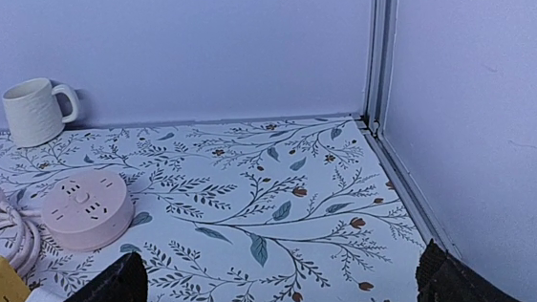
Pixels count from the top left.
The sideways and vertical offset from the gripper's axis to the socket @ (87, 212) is 0.186 m left and 0.120 m down.
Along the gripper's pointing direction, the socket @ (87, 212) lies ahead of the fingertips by 0.137 m.
